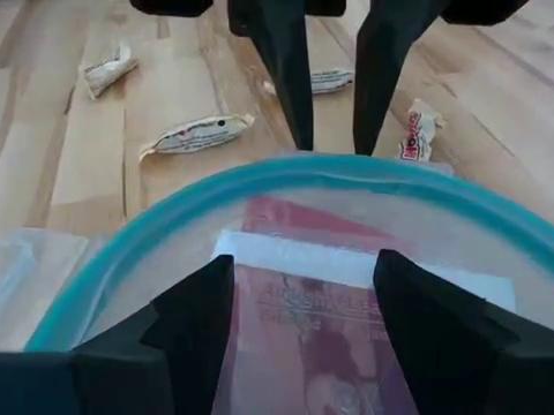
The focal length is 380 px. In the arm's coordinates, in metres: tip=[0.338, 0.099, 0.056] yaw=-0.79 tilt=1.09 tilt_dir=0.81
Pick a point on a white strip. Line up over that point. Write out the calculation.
White strip: pixel (309, 259)
Going straight down, the gripper lands at: (307, 295)
Gap right in the image ≈ 0.001 m
Gap up in the image ≈ 0.010 m
Image right, in the arm's axes = (cos(yaw), sin(yaw)) = (cos(-0.79), sin(-0.79)) = (0.704, -0.710)
Image up, in the arm's axes = (-sin(yaw), cos(yaw)) = (0.710, 0.704)
Move = gap right × image right + gap up × image up = 0.001 × (0.704, -0.710) + 0.010 × (0.710, 0.704) = (0.008, 0.006) m
New position = tip + move = (0.338, 0.099) + (0.008, 0.006) = (0.346, 0.105) m
Length of the move = √(0.008² + 0.006²) = 0.010 m
Lined up before moving (within 0.02 m)? 0.010 < 0.02, so yes
